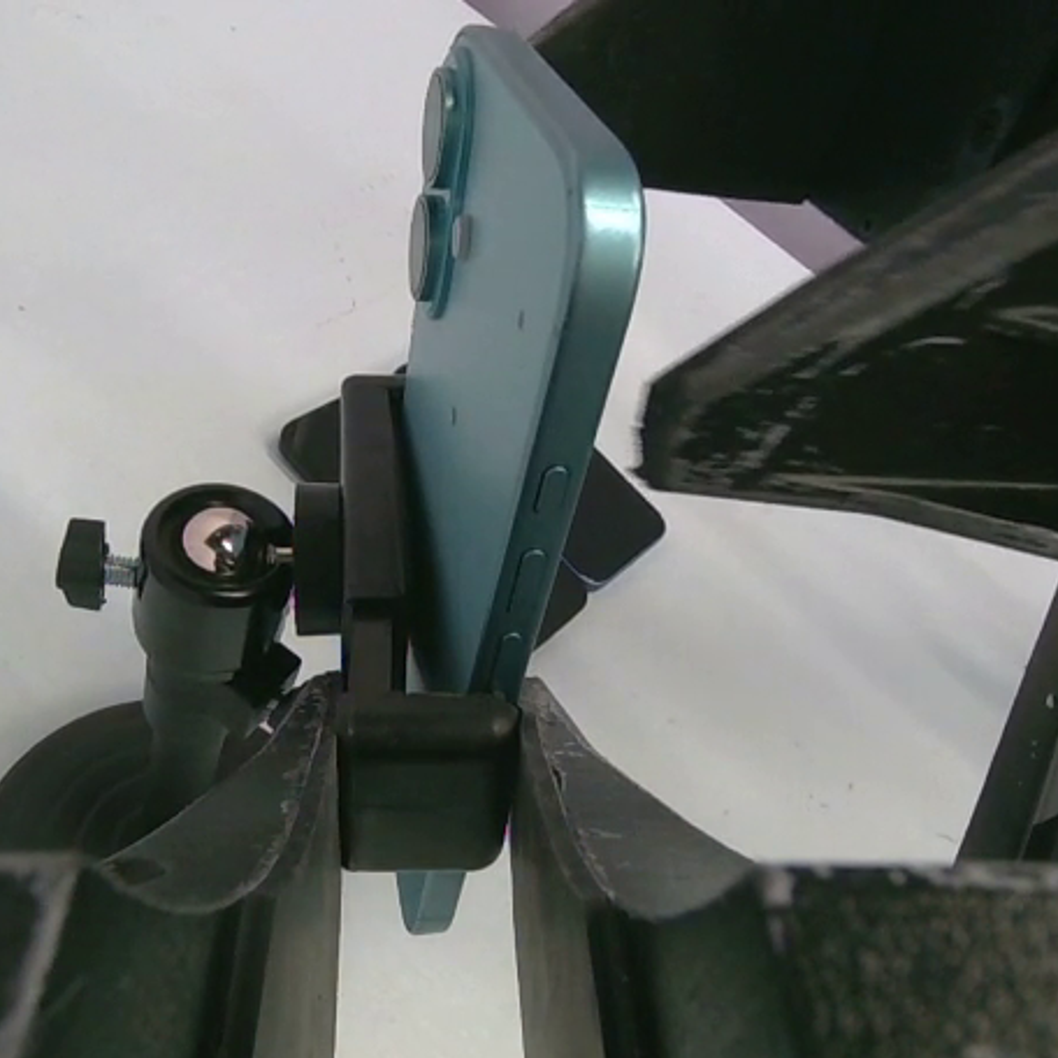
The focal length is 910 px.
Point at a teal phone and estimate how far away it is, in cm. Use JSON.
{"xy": [527, 214], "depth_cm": 10.0}
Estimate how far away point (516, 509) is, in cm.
10.4
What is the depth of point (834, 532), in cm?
50.6
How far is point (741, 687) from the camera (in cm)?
41.8
